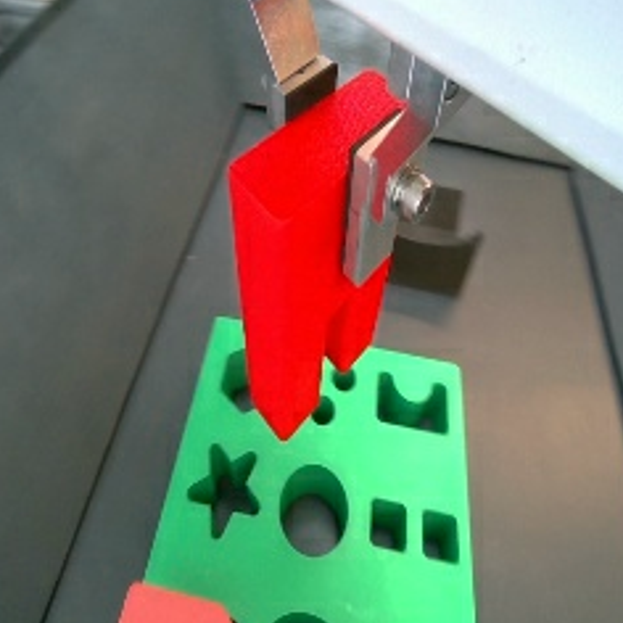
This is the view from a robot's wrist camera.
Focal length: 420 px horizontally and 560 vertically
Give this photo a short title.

Gripper Holding a Red Block

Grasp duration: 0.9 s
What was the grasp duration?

The grasp duration was 0.9 s.

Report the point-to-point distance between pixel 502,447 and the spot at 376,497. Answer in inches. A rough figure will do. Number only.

6

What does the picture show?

A metal gripper holds a red block with pointed ends above a green board with holes of various shapes.

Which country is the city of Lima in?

Lima is in Peru.

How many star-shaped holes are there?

There is one star-shaped hole.

